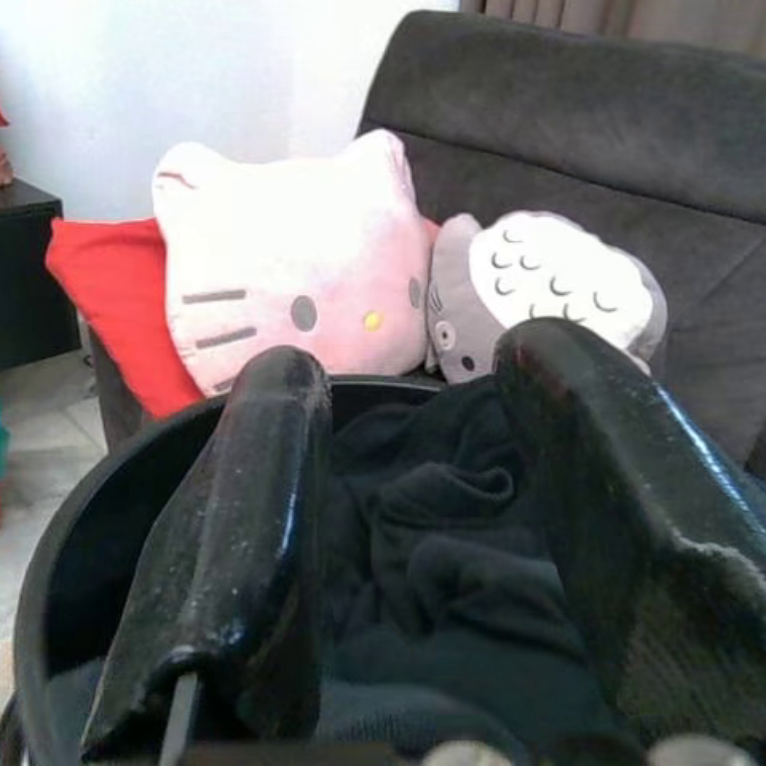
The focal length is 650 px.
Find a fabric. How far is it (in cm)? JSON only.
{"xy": [107, 264], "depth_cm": 83.4}
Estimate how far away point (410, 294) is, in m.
0.849
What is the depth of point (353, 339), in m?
0.790
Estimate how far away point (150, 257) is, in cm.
84.6
